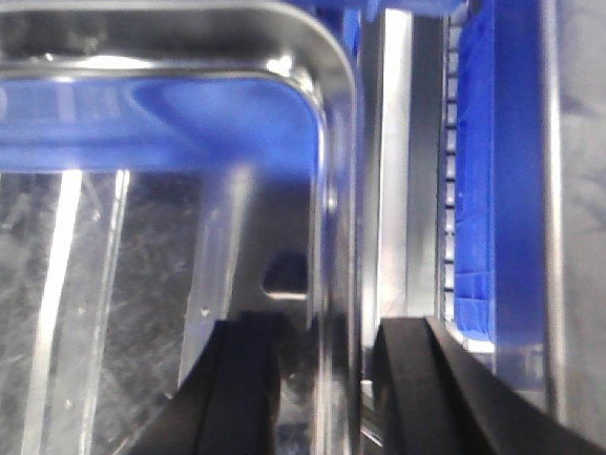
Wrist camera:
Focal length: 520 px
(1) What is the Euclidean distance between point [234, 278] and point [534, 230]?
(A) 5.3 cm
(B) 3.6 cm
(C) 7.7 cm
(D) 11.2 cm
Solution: (C)
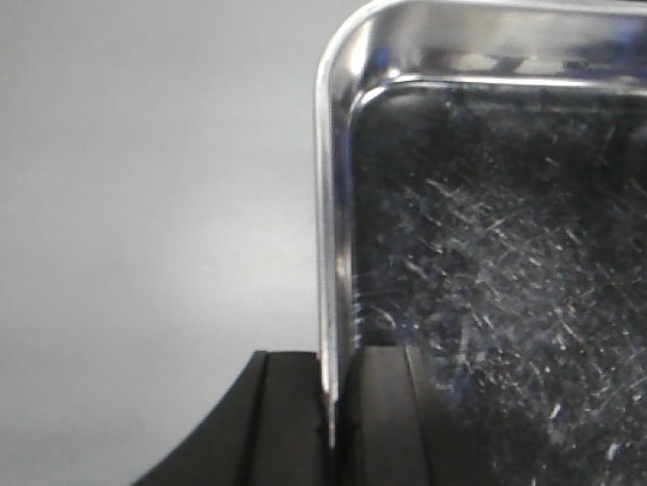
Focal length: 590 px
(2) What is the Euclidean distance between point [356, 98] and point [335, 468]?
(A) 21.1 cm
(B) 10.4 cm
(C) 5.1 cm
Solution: (B)
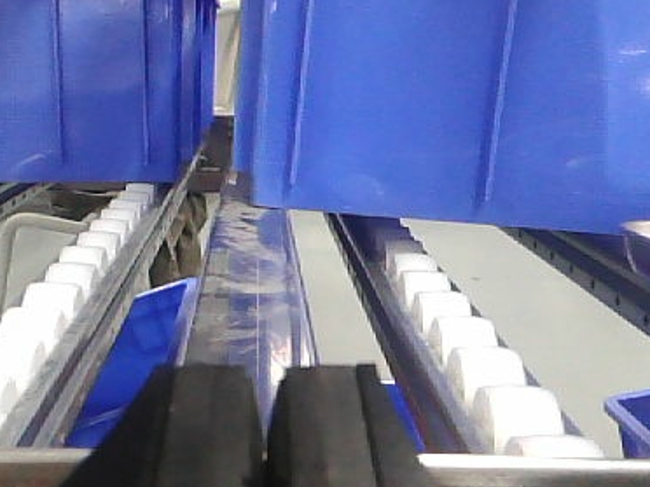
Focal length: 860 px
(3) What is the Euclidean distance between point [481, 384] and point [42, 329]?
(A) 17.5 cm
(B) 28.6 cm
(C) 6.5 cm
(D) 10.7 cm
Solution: (A)
